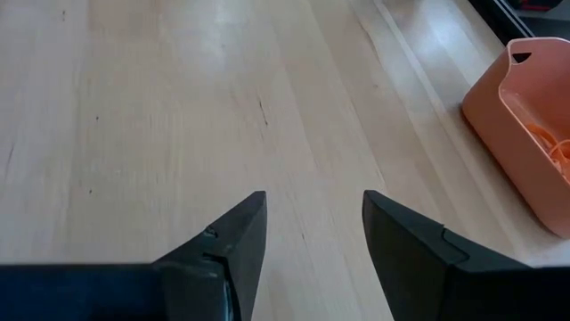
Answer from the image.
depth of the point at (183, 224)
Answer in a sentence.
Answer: The camera is separated from the point at (183, 224) by 16.1 cm.
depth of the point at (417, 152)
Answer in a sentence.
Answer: The camera is separated from the point at (417, 152) by 23.3 cm.
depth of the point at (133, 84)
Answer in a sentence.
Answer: The camera is separated from the point at (133, 84) by 19.6 cm.
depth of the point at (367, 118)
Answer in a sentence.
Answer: The camera is separated from the point at (367, 118) by 23.7 cm.
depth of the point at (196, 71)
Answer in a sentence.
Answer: The camera is separated from the point at (196, 71) by 21.6 cm.
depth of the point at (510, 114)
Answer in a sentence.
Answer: The camera is separated from the point at (510, 114) by 21.3 cm.
